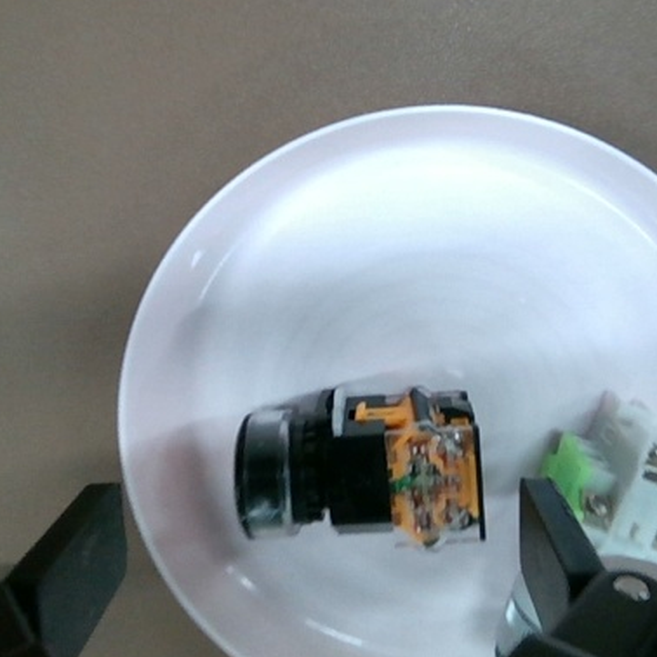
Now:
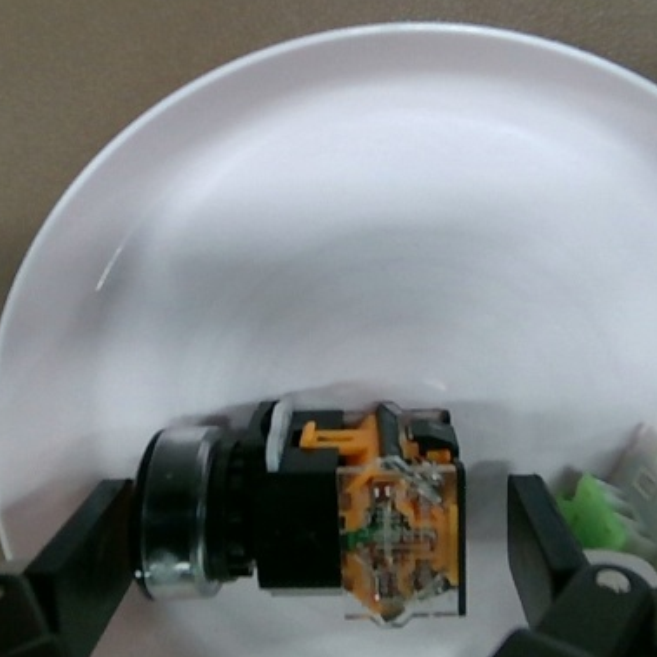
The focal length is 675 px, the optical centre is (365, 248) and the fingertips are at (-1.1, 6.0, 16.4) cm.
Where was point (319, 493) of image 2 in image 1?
[373, 451]
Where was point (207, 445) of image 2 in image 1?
[286, 423]
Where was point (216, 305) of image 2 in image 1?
[283, 319]
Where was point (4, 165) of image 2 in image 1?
[118, 220]
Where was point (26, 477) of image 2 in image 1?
[147, 452]
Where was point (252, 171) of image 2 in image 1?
[307, 219]
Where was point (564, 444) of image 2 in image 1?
[551, 407]
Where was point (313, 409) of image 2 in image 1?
[362, 395]
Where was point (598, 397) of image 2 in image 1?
[576, 370]
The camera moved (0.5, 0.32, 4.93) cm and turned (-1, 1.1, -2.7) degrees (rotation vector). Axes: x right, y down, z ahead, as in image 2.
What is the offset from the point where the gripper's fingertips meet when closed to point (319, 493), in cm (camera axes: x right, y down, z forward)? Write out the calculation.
Same point in image 1: (373, 451)
Lens distortion: small
Without the rotation = (373, 451) rotated by (1, -1.1, 2.7) degrees = (351, 438)
Parallax in y = 438 - 493 = -55 px
Pixels from centre = 438 - 248 = 190 px
Depth = (focal length · move down - pixels from centre · move ahead) / parallax = (675 · 0.32 - 190 · 4.93) / (-55) = (216 - 936.7) / (-55) = -720.7 / (-55) = 13.1 cm
Right of the camera = (x - centre x) · depth / focal length = (319 - 365) · 13.1 / 675 = -0.9 cm
Down from the camera = (y - centre y) · depth / focal length = (493 - 248) · 13.1 / 675 = 4.8 cm
From the fingertips = (right, down, depth) - fingertips = (-0.9, 4.8, 13.1) - (-1.1, 6.0, 16.4) = (0.2, -1.2, -3.3) cm
Is that point where the fingertips would close? maybe
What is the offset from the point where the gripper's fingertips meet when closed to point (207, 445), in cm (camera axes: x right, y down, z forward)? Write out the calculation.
Same point in image 1: (286, 423)
Lens distortion: small
Without the rotation = (286, 423) rotated by (1, -1.1, 2.7) degrees = (265, 407)
Parallax in x = 265 - 207 = 58 px
Pixels from centre = 265 - 365 = -100 px
Depth = (focal length · move right - pixels from centre · move ahead) / parallax = (675 · 0.5 - (-100) · 4.93) / 58 = (337.5 - (-493)) / 58 = 830.5 / 58 = 14.3 cm
Right of the camera = (x - centre x) · depth / focal length = (207 - 365) · 14.3 / 675 = -3.3 cm
Down from the camera = (y - centre y) · depth / focal length = (445 - 248) · 14.3 / 675 = 4.2 cm
From the fingertips = (right, down, depth) - fingertips = (-3.3, 4.2, 14.3) - (-1.1, 6.0, 16.4) = (-2.2, -1.8, -2.1) cm
Is that point where the fingertips would close? no
